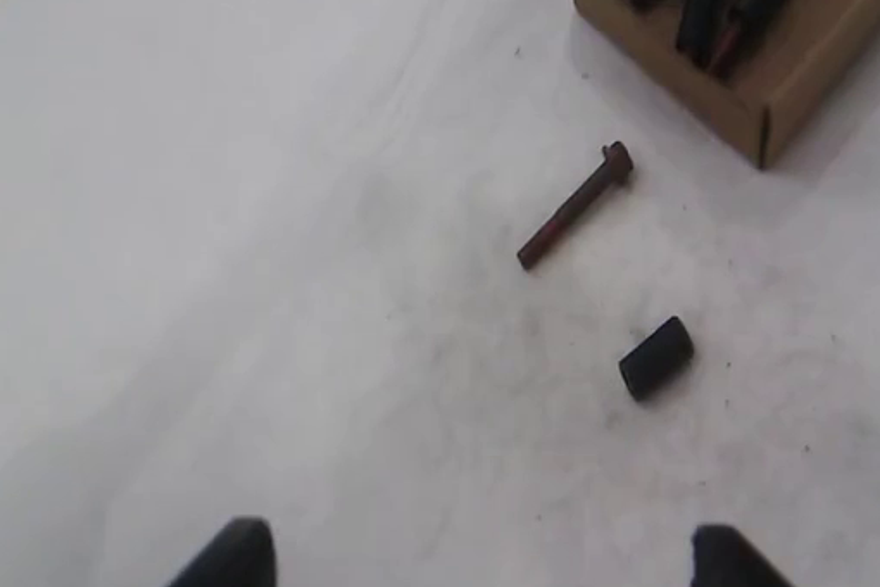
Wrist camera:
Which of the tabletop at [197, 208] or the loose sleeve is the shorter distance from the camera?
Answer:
The loose sleeve.
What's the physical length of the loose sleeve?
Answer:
3.3 cm.
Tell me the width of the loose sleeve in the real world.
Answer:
2.0 cm.
